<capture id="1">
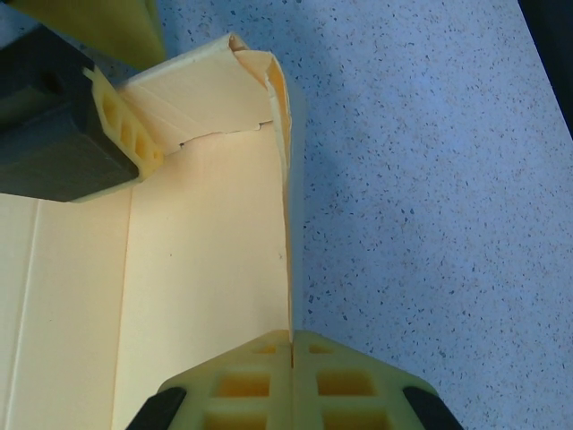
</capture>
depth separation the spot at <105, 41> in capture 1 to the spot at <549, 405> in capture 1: 14.9 cm.
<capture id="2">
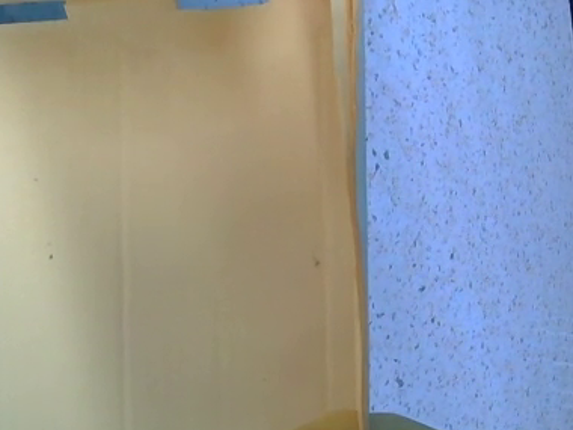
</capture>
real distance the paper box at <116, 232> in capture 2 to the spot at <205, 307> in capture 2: 3.2 cm.
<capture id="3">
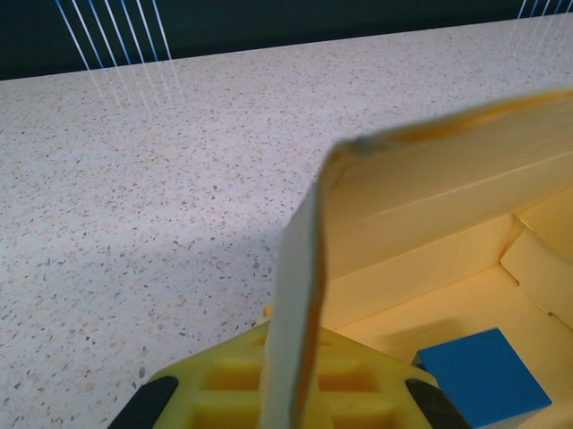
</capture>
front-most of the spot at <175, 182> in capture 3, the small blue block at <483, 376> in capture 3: The small blue block at <483, 376> in capture 3.
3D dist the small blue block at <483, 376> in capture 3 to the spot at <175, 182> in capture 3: 24.0 cm.
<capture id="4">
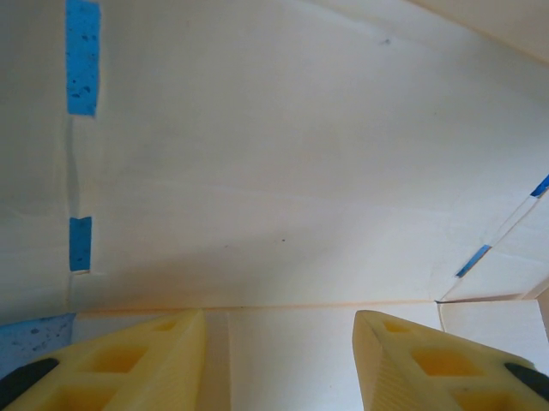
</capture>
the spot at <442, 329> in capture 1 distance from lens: 26.3 cm.
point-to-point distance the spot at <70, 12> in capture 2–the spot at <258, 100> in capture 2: 5.3 cm.
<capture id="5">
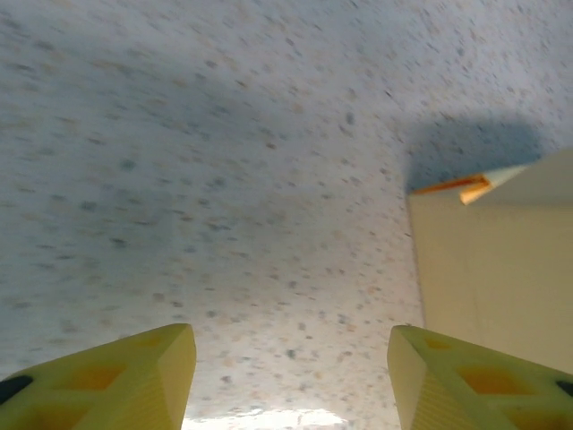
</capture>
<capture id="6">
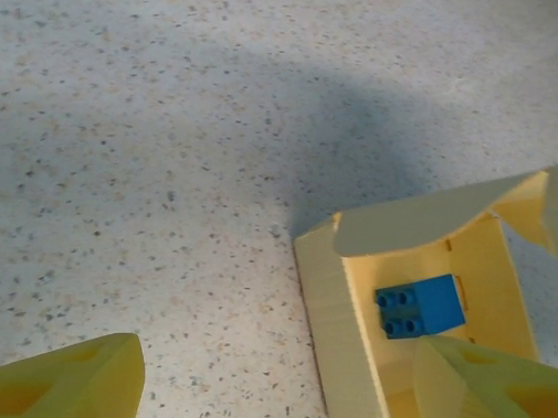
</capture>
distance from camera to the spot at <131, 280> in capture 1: 16.2 cm.
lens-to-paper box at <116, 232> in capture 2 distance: 16.8 cm.
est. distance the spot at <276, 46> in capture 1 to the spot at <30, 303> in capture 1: 19.8 cm.
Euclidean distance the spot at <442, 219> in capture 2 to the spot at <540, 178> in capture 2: 12.9 cm.
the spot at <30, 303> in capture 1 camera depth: 14.1 cm.
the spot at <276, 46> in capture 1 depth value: 22.9 cm.
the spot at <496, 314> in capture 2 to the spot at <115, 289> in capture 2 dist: 25.4 cm.
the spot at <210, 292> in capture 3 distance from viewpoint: 21.0 cm.
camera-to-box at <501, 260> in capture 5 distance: 12.6 cm.
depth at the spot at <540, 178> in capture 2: 38.8 cm.
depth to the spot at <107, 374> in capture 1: 15.9 cm.
